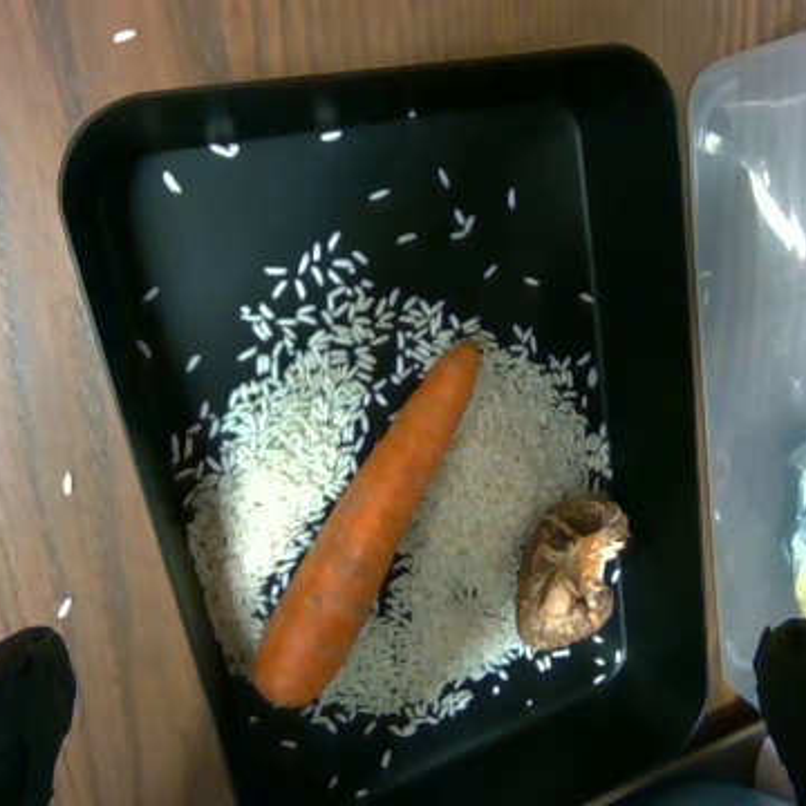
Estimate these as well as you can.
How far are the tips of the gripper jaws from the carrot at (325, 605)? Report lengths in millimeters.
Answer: About 145 mm.
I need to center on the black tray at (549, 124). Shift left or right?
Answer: Right.
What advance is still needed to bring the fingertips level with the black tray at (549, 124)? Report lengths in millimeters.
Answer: About 205 mm.
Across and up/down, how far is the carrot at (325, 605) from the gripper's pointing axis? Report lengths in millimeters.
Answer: 29 mm to the left, 89 mm down.
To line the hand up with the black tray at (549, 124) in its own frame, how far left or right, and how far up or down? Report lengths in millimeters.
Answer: 47 mm to the right, 48 mm up.
